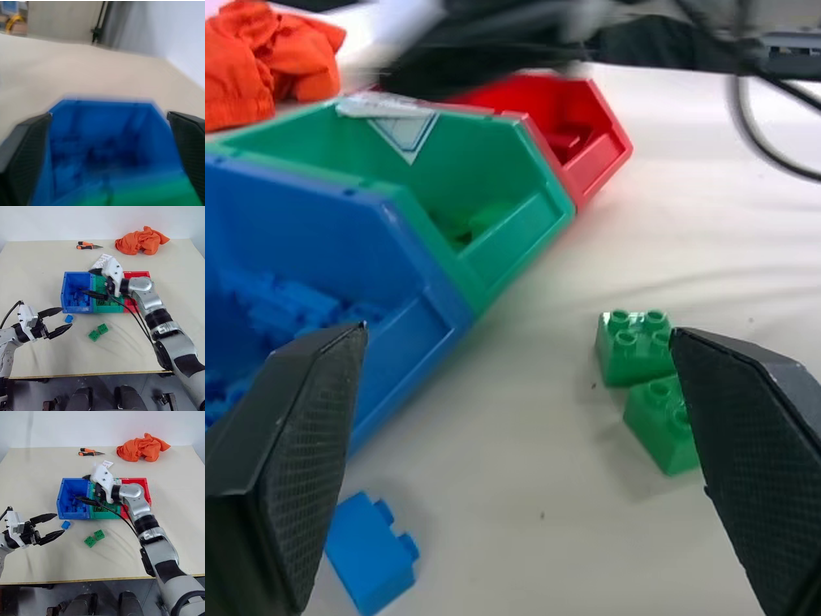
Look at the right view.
3D dist the green bin at (496,223) to pixel (323,182) (inches)	3.4
farther target (pixel (323,182), the green bin at (496,223))	green bin at (496,223)
pixel (563,23) distance from lens (inches)	6.9
